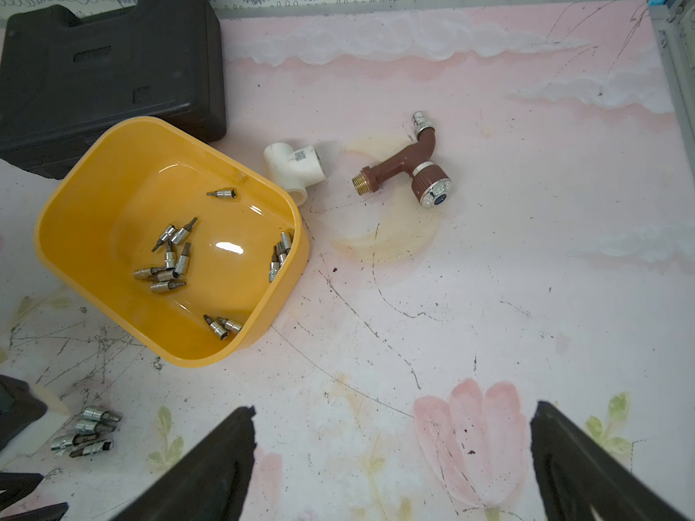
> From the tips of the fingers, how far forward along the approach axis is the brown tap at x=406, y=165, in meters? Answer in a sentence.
Looking down the gripper's axis, the fingertips are behind the brown tap at x=406, y=165 by 0.264m.
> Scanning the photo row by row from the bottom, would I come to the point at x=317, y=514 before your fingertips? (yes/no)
Yes.
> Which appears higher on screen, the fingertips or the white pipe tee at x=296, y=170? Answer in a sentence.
In the 2D image, the white pipe tee at x=296, y=170 appears higher than the fingertips.
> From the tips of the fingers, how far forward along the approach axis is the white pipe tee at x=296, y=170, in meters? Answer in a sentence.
Looking down the gripper's axis, the fingertips are behind the white pipe tee at x=296, y=170 by 0.251m.
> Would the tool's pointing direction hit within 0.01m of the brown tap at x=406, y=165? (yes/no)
no
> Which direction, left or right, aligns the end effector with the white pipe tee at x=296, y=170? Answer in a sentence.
Horizontally, the white pipe tee at x=296, y=170 is offset from the gripper to the left.
